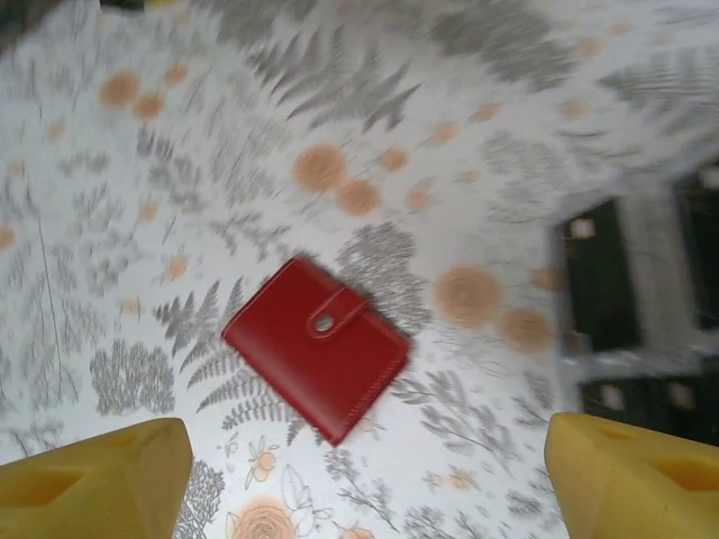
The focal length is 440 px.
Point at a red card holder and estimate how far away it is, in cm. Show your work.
Location: (310, 336)
Endpoints: (259, 288), (376, 397)
Apparent span = sqrt((376 - 259)^2 + (397 - 288)^2) = 160 px
Real span ≈ 10.5 cm
Depth = focal length * real span / apparent span = 440 * 10.5 / 160 = 28.9 cm
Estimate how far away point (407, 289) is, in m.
0.297
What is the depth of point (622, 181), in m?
0.297
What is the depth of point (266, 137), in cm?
35.4
